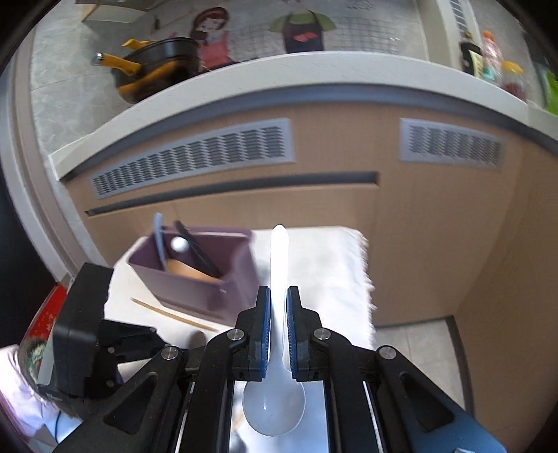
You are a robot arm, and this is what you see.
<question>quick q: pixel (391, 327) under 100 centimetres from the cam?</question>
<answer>Yes</answer>
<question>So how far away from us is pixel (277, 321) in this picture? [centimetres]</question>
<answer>11.6 centimetres</answer>
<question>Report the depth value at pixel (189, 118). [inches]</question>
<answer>13.0 inches</answer>
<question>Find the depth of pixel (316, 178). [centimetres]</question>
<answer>37.9 centimetres</answer>
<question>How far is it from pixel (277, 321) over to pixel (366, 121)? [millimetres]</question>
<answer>332 millimetres</answer>
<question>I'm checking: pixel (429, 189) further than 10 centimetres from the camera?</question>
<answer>Yes</answer>
